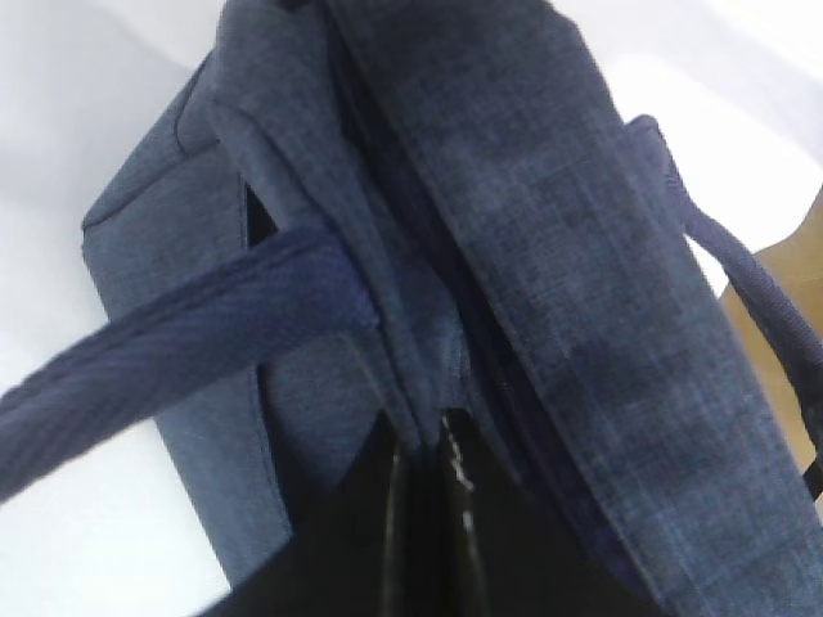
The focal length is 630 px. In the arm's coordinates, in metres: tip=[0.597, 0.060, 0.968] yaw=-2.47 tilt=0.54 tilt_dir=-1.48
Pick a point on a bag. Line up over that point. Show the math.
Bag: at (341, 206)
Spot straight below the gripper: (297, 391)
Offset right in the image ≈ -0.021 m, ignoring height (the point only appears right of the landing spot because of the viewpoint)
Offset up in the image ≈ 0.046 m
Image right, in the arm's axes = (cos(yaw), sin(yaw)) = (cos(-2.47), sin(-2.47)) = (-0.783, -0.622)
Image up, in the arm's axes = (-sin(yaw), cos(yaw)) = (0.622, -0.783)
Move = offset right * image right + offset up * image up = -0.021 * (-0.783, -0.622) + 0.046 * (0.622, -0.783) = (0.045, -0.023) m
Target = tip + move = (0.597, 0.060) + (0.045, -0.023) = (0.642, 0.037) m
Length of the move = sqrt(0.045^2 + (-0.023)^2) = 0.051 m
Lined up to begin with (within 0.02 m)? 0.051 >= 0.02, so no
